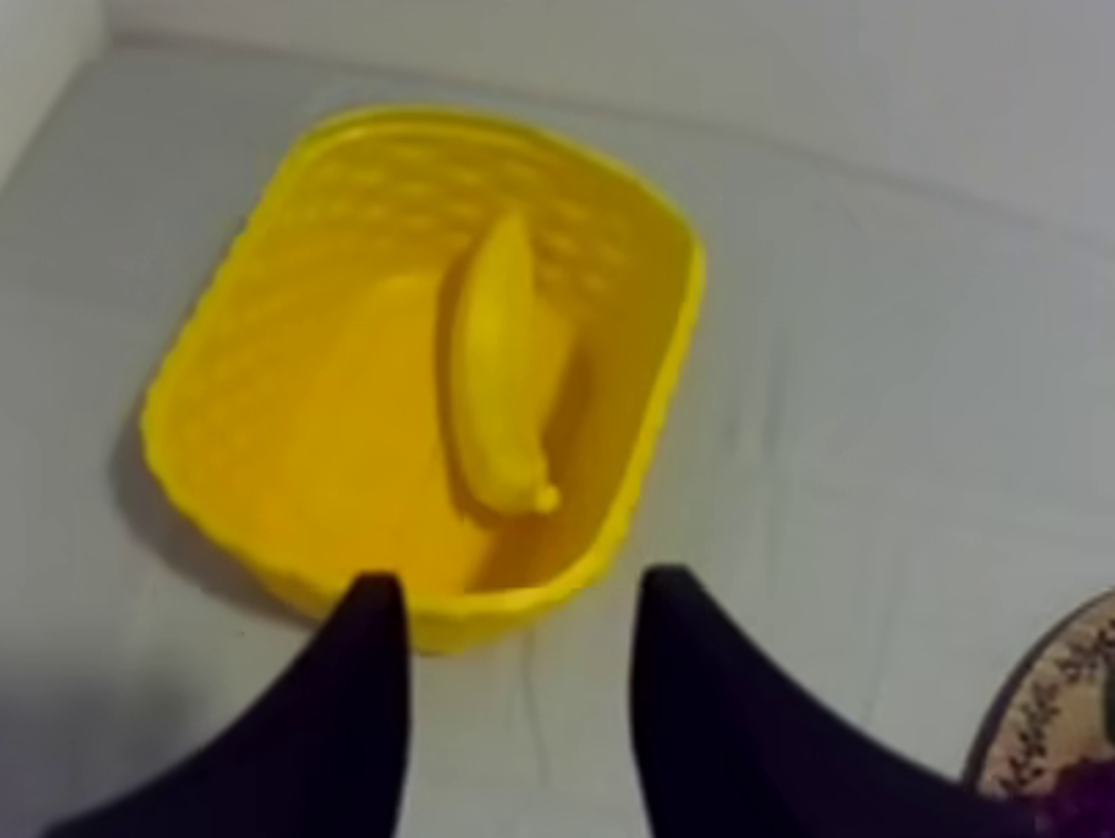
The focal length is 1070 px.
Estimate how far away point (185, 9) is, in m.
0.649
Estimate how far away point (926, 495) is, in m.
0.536
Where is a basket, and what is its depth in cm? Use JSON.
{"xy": [267, 419], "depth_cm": 49.8}
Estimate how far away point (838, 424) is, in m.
0.554
